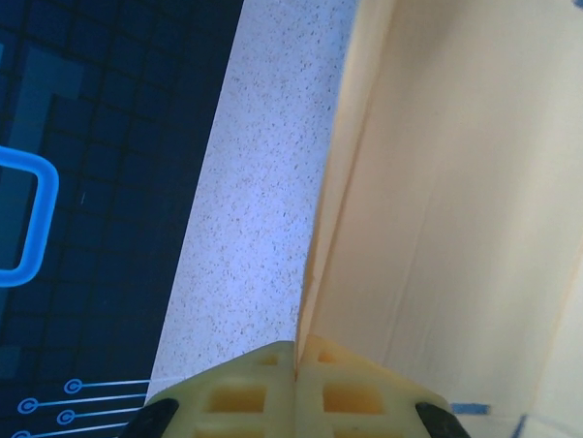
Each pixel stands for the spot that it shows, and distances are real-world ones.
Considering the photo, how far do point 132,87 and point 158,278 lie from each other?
0.216 metres

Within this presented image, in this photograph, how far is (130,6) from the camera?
0.381 meters

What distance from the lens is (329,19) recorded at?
31.0cm

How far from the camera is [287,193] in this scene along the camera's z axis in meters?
0.313

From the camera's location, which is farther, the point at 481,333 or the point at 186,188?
the point at 186,188

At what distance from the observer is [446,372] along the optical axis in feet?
0.369

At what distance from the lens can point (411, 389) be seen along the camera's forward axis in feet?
0.218

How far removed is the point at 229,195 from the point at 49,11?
235mm

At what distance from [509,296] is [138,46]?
0.412m

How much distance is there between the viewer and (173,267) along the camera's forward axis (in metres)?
0.458

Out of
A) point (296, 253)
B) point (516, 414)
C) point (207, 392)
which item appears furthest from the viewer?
point (296, 253)

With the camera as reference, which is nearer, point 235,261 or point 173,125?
point 235,261

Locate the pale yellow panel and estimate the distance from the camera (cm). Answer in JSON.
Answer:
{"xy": [456, 182], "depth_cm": 11.1}

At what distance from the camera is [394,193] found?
0.108 metres

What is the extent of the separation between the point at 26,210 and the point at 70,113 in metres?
0.103

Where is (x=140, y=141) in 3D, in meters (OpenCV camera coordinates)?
(-0.164, -0.084, 0.410)

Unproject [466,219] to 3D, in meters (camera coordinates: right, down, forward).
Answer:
(0.052, 0.000, 0.112)

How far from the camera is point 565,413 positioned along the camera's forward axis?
0.342 ft
